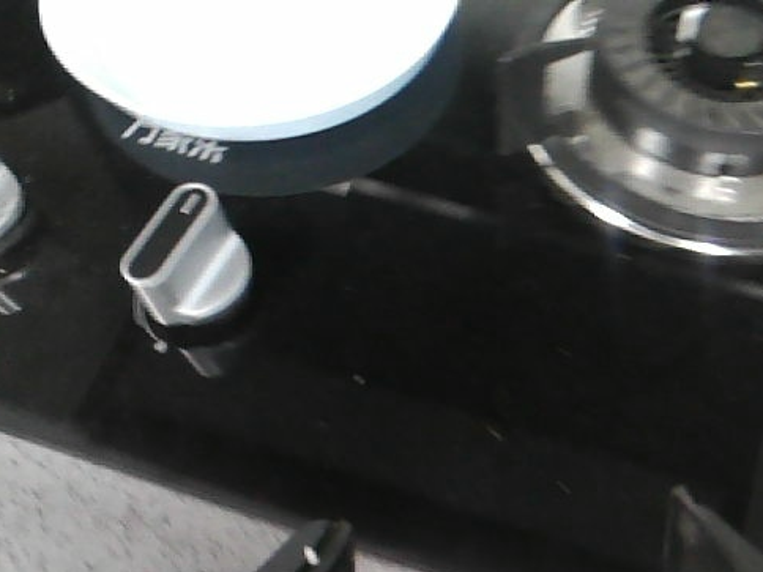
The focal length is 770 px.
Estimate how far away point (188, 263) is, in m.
0.271
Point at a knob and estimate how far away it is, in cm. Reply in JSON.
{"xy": [186, 267], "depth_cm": 27.1}
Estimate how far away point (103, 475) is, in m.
0.275
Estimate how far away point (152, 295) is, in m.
0.266
